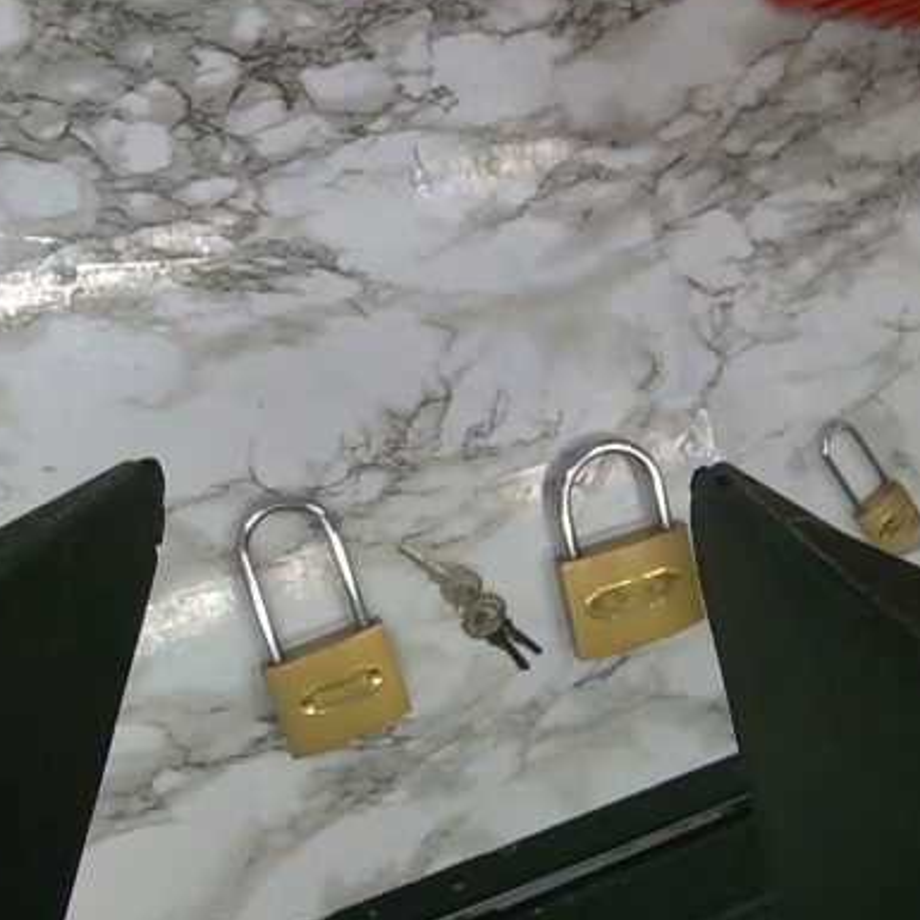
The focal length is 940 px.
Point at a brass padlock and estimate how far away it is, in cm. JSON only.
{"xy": [885, 512], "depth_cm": 48.1}
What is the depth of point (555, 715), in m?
0.46
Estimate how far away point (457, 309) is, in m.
0.43
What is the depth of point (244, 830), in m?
0.42
